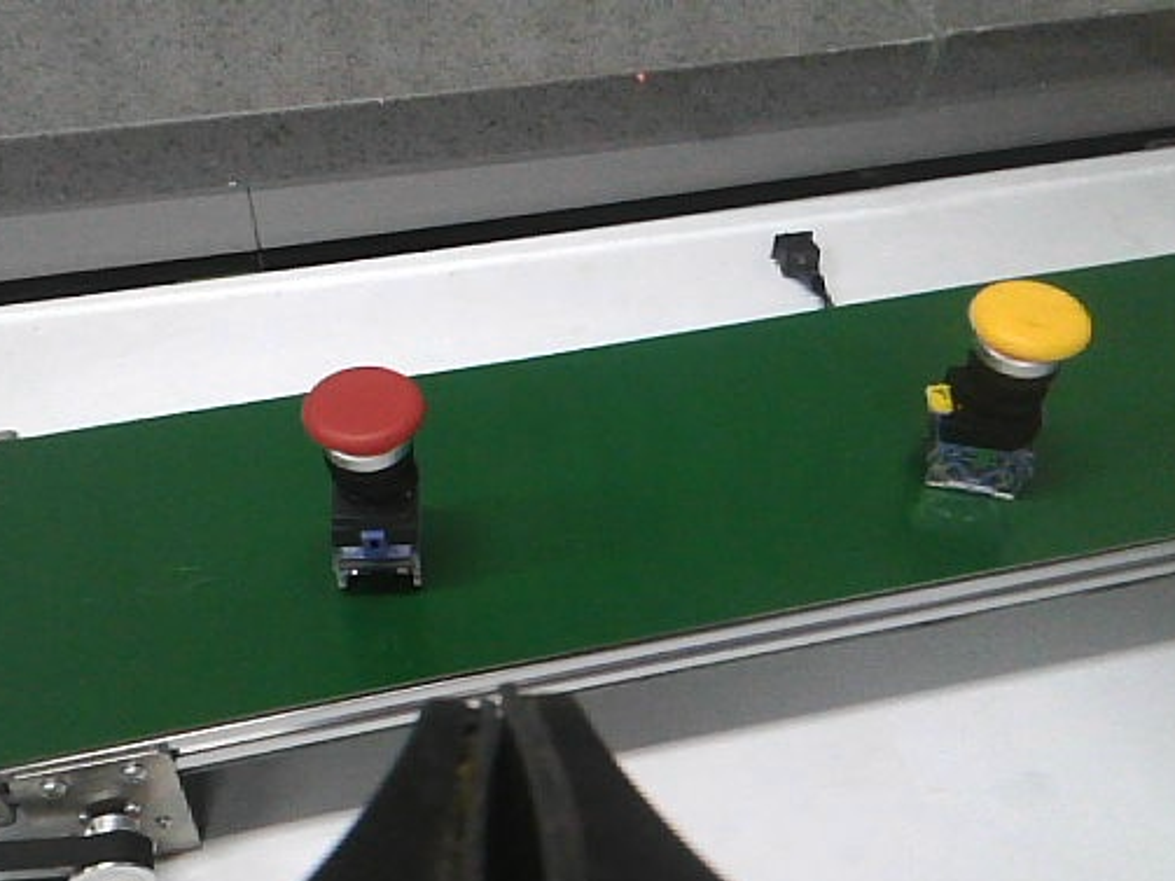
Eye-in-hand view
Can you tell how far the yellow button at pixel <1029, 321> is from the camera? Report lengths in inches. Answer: 14.9in.
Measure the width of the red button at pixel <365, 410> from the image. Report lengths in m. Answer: 0.036m.
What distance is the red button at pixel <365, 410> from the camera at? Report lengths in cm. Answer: 34.1cm.
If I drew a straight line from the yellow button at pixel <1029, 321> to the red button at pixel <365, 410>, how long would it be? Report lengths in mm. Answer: 219mm.
